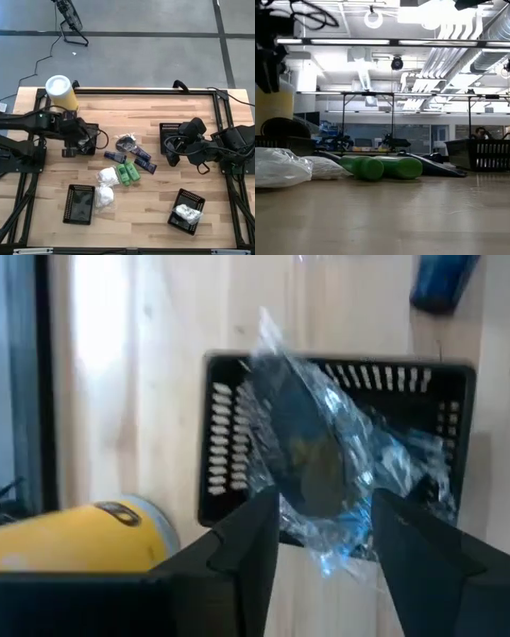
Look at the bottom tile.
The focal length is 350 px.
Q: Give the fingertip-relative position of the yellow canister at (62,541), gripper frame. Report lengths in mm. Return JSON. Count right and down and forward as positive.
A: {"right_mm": -162, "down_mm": 78, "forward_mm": 93}
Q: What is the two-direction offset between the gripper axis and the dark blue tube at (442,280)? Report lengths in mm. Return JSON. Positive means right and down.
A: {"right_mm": 74, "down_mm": -79}
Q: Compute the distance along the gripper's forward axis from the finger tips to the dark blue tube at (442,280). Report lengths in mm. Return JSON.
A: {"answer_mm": 119}
